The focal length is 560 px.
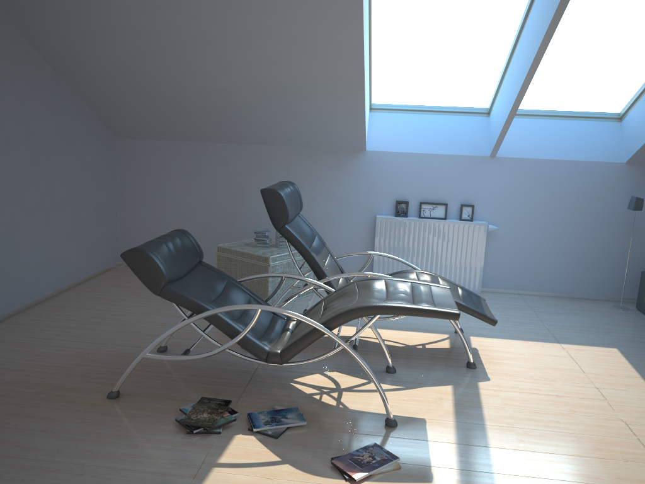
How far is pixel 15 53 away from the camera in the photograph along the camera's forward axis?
4654 millimetres

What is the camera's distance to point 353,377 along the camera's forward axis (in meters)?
3.90

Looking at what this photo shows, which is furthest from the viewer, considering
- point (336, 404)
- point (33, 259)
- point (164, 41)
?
point (33, 259)

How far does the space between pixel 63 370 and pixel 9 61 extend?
2604mm

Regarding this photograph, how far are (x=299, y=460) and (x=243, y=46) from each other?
325cm

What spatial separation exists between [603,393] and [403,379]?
4.47 feet

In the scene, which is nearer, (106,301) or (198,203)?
(106,301)

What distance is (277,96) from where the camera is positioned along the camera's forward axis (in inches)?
207

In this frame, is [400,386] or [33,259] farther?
[33,259]

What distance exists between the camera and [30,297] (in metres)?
5.07

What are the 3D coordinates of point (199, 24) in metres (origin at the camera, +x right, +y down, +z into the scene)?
(-0.95, -1.69, 4.35)

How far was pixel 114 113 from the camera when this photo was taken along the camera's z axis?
5.87 meters

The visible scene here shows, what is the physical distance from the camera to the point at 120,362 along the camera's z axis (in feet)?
13.1

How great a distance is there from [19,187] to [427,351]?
12.2ft

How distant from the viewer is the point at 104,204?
629 cm

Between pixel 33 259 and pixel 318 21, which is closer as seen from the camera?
pixel 318 21

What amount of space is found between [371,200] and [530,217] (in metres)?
1.73

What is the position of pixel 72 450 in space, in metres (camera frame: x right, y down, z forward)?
(-1.29, 1.08, 2.89)

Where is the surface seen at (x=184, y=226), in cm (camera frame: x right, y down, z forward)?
(-162, -18, 656)

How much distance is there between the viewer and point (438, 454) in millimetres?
3006

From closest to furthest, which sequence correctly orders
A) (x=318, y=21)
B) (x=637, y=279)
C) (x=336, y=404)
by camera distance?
(x=336, y=404) → (x=318, y=21) → (x=637, y=279)

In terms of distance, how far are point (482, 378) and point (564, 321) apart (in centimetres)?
181

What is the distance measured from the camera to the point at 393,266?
20.4ft
